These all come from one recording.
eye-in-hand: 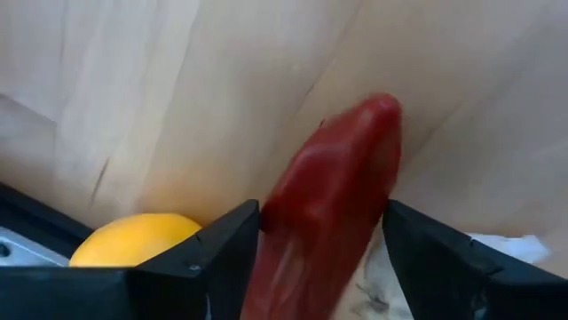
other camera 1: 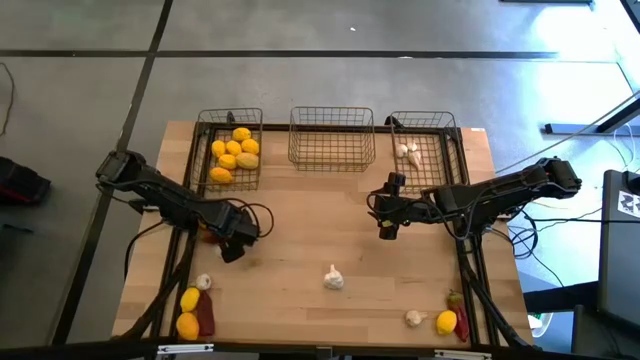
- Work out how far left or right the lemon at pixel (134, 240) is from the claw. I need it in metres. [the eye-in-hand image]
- 0.074 meters to the left or so.
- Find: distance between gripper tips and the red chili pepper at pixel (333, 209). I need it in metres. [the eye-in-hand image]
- 0.017 meters in a straight line.
